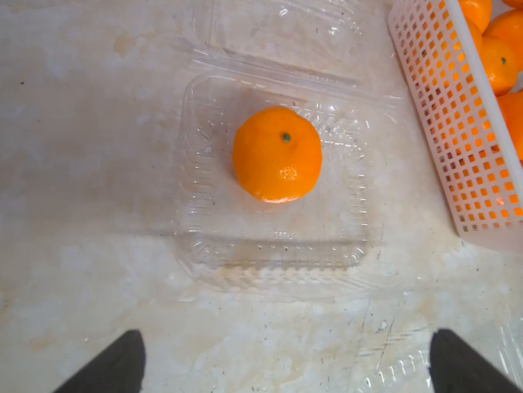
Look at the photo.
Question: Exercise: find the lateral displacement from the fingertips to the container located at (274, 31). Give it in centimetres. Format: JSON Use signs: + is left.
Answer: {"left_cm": 1.2}

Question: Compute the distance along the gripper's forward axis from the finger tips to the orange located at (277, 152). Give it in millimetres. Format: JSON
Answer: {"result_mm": 141}

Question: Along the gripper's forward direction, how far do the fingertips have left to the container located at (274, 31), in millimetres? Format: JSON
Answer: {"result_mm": 282}

